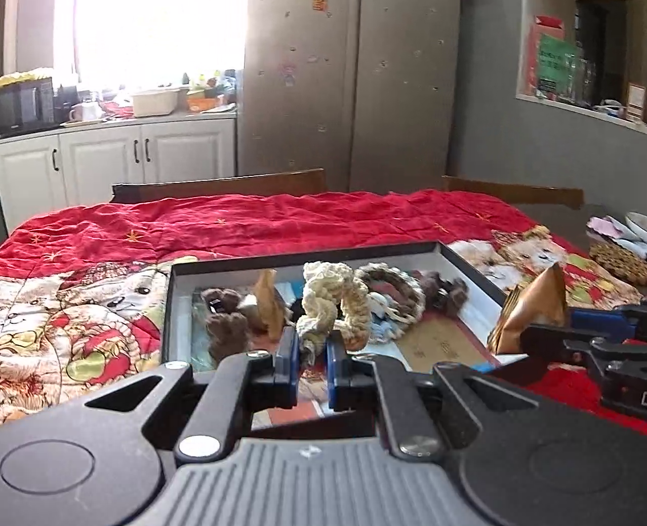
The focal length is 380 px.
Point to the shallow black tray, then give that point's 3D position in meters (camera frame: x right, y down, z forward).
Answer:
[473,269], at (0.167, 0.009, 0.399)

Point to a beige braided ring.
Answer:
(392,279)

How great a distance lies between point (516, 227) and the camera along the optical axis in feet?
1.99

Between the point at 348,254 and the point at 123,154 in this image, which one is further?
the point at 123,154

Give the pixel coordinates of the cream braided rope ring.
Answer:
(326, 300)

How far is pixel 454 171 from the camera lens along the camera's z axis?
167.1 cm

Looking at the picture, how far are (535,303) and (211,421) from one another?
18.1 cm

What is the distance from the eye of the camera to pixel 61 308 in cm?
34.0

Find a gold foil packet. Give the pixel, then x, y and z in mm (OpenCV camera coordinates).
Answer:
[536, 305], at (118, 24, 184)

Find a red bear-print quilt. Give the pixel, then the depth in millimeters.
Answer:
(78, 249), 446 millimeters

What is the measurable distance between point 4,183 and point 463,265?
216.3cm

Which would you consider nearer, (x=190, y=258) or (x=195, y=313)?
(x=195, y=313)

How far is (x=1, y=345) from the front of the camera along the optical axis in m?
0.27

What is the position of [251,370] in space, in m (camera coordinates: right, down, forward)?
(-0.020, 0.030, 0.102)

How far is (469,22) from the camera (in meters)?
1.35

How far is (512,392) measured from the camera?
0.08m

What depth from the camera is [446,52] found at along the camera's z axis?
1.38m

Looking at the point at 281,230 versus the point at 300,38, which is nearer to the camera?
the point at 281,230

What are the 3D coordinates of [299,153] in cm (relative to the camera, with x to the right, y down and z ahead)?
(-9.2, -43.3, 145.2)

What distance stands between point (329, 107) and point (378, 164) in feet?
1.06

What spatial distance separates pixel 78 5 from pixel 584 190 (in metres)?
2.67

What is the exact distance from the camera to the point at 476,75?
139.8cm
